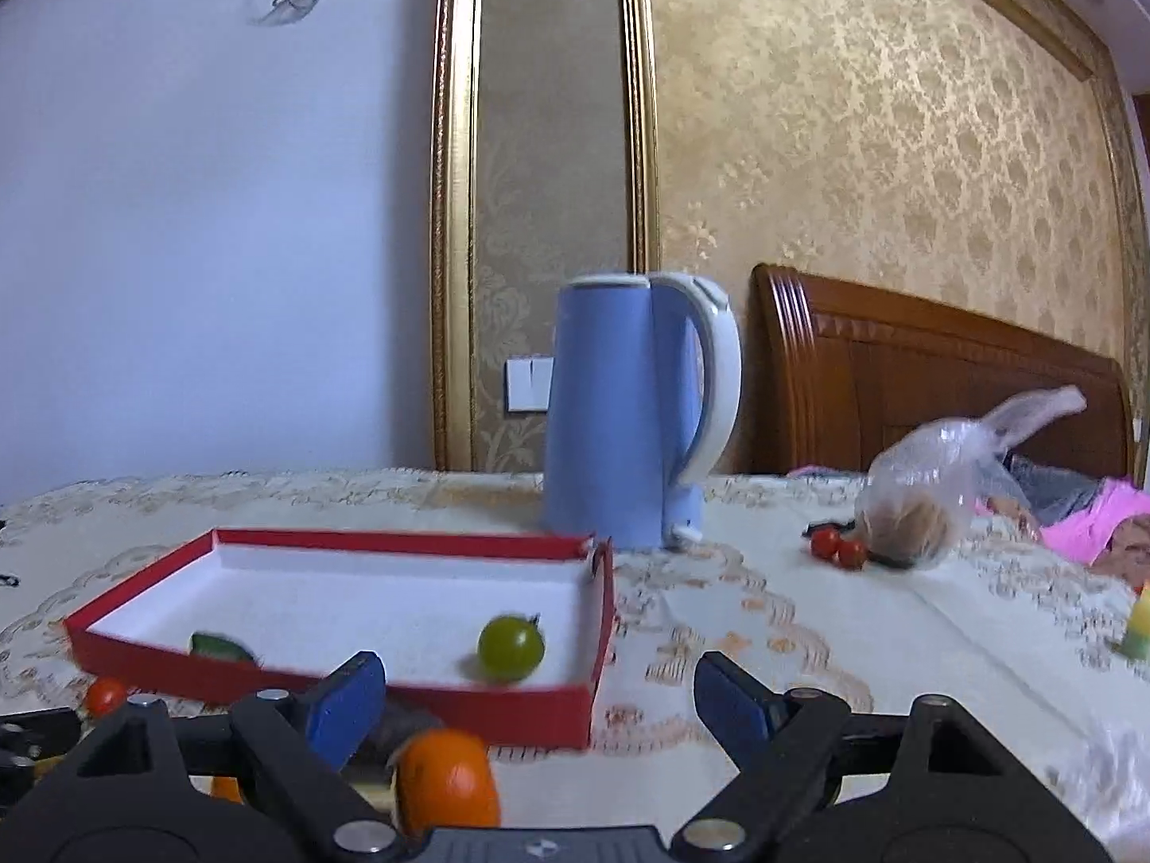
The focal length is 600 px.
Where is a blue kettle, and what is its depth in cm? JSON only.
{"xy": [637, 439], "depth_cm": 47.9}
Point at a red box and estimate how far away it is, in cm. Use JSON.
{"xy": [306, 600], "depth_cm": 39.2}
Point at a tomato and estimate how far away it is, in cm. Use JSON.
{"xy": [107, 693], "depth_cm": 23.7}
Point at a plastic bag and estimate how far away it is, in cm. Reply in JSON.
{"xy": [915, 503], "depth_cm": 40.8}
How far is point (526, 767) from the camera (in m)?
0.24
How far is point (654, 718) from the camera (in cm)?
27.4
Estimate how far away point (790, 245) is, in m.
1.09
